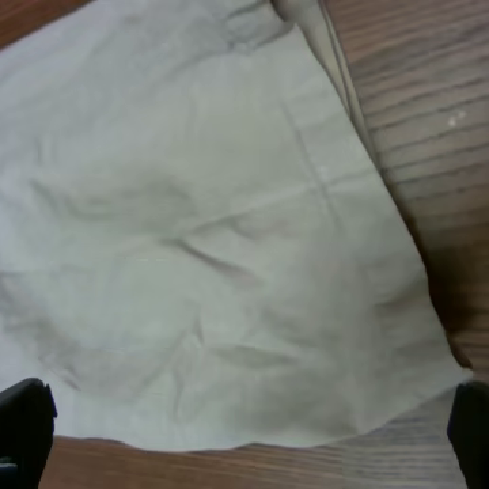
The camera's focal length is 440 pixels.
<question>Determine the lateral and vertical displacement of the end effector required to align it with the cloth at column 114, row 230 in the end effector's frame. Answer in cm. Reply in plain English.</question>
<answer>Move the gripper 9.4 cm left and 4.5 cm down.</answer>
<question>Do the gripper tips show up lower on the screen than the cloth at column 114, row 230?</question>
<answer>Yes.</answer>
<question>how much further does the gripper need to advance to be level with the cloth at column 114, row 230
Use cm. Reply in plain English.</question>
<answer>About 20.4 cm, forward only.</answer>
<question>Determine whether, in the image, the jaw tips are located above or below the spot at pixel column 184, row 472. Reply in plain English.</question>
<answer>The jaw tips appear above the spot at pixel column 184, row 472 in the image.</answer>
